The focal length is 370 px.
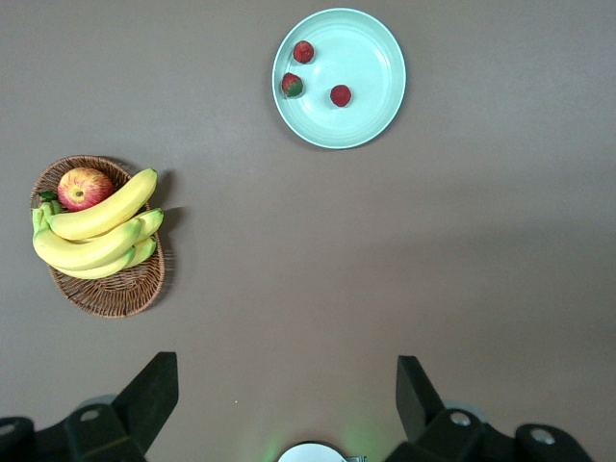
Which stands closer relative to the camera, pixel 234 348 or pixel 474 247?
pixel 474 247

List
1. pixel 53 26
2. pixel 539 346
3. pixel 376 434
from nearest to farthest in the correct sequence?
pixel 53 26 → pixel 539 346 → pixel 376 434

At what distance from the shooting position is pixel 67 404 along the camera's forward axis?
72.7cm

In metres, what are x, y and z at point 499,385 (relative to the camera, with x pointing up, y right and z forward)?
(-0.274, 0.343, 0.675)

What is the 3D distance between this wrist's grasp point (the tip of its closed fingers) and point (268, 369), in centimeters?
56.2

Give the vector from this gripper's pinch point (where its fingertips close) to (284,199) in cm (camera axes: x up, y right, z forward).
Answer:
(12.1, -3.4, 45.7)

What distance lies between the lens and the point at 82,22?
1.891ft

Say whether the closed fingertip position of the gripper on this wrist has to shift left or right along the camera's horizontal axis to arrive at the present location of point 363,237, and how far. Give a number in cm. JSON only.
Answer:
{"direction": "right", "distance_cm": 9.8}

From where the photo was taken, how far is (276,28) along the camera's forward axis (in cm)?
56.6

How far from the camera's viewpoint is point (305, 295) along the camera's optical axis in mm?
655

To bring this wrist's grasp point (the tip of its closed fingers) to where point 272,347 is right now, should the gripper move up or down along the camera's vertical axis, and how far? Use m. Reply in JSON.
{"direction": "down", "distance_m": 0.143}

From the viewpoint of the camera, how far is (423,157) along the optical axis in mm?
596

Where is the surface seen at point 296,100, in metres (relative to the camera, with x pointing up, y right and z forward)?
(0.209, -0.022, 0.579)

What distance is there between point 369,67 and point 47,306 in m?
0.703

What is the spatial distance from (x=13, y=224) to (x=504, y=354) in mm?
900

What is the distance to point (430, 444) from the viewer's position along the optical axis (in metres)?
0.090

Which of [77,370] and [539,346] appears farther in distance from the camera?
[77,370]

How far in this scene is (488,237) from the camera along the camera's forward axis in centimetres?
61.9

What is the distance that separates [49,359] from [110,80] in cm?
53.0

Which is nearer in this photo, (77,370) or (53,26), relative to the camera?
(53,26)

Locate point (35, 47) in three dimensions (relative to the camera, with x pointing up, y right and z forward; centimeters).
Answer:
(29.7, -43.7, 58.7)

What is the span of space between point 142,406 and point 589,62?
2.352 feet

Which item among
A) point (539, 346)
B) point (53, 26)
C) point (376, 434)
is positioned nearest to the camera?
point (53, 26)

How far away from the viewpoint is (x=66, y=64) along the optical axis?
1.936ft

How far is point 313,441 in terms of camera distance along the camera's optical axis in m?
0.718

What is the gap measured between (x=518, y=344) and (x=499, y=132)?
0.370m

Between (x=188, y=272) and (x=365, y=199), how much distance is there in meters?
0.333
